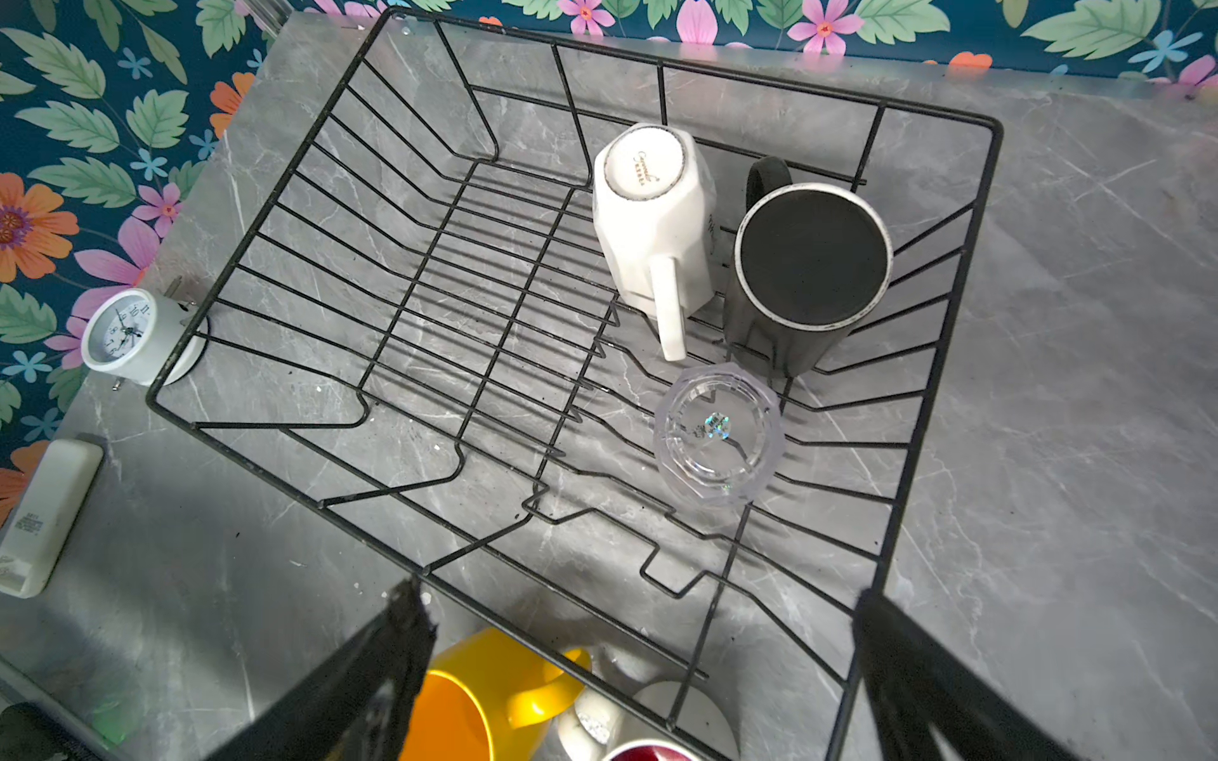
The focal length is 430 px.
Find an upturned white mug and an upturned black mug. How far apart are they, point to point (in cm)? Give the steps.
Upturned white mug: pixel (649, 217), depth ≈ 23.0 cm
Upturned black mug: pixel (814, 257), depth ≈ 22.0 cm
Offset in the image plane ≈ 8.7 cm
Depth offset = 23.0 - 22.0 = 1.0 cm
Total distance = √(offset in the image plane² + depth offset²) = √(8.7² + 1.0²) = 8.8 cm
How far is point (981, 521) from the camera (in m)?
0.283
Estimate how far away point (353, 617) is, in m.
0.345
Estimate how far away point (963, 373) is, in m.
0.308
